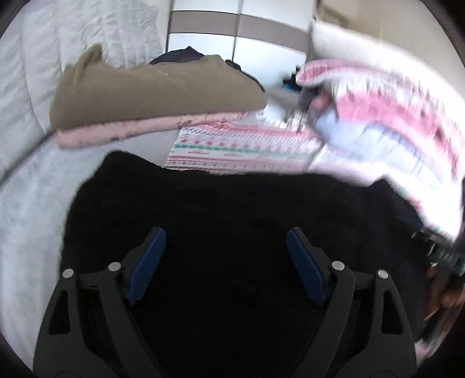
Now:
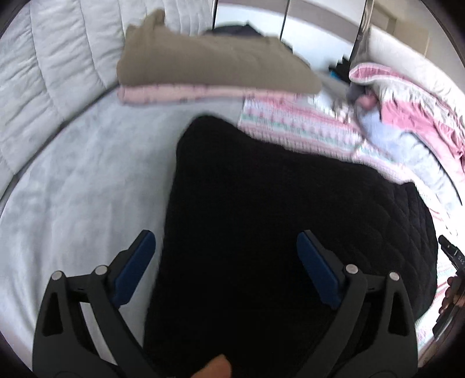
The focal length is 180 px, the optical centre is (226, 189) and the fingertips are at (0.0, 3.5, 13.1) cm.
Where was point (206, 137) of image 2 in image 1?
[111, 175]
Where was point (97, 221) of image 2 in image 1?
[33, 271]
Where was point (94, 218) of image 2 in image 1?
[31, 267]
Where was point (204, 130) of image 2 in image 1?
[109, 168]
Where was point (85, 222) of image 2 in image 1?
[25, 272]
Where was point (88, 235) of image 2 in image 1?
[28, 285]
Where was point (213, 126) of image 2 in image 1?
[120, 162]
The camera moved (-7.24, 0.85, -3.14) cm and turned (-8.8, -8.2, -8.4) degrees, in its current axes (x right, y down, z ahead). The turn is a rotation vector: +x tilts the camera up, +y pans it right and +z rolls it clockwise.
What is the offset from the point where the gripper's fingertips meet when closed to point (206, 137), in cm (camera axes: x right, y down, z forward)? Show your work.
Same point in image 1: (111, 175)
Lens distortion: too large to triangulate
Estimated depth ≈ 21.5 cm
Right of the camera ≈ -2.5 cm
Down from the camera ≈ -6.4 cm
Offset = (right, down, depth) - fingertips = (-2.5, -6.4, 21.5) - (0.0, 3.5, 13.1) = (-2.5, -9.9, 8.4) cm
Would the fingertips close on that exact spot? no
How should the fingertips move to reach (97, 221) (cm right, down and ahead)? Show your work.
Same point in image 1: (33, 271)
Lens distortion: too large to triangulate
Estimated depth ≈ 16.6 cm
Right of the camera ≈ -14.8 cm
Down from the camera ≈ 3.7 cm
Offset = (right, down, depth) - fingertips = (-14.8, 3.7, 16.6) - (0.0, 3.5, 13.1) = (-14.8, 0.2, 3.5) cm
Would the fingertips close on that exact spot? no
